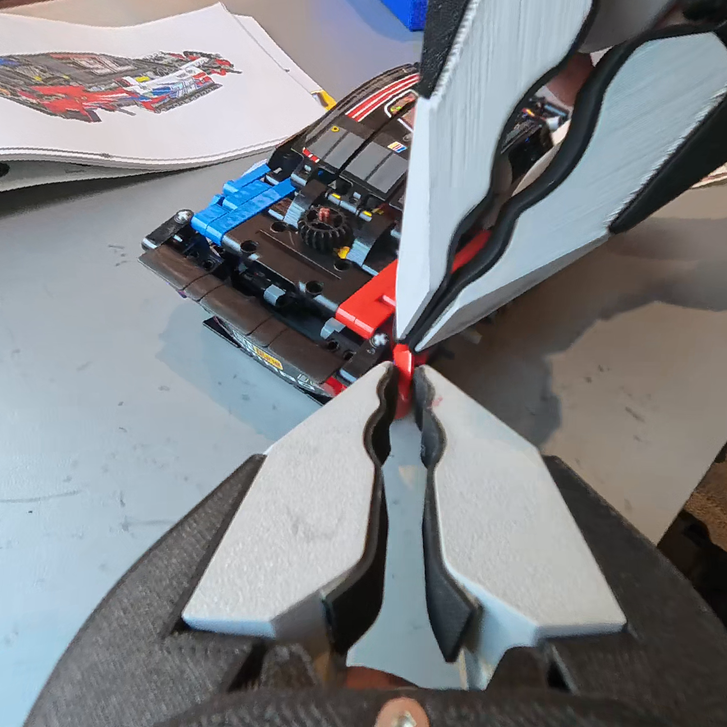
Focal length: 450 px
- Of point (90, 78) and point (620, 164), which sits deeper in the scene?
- Point (90, 78)
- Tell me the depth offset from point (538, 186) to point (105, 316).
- 10.8 centimeters
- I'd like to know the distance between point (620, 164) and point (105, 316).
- 21.8 centimeters
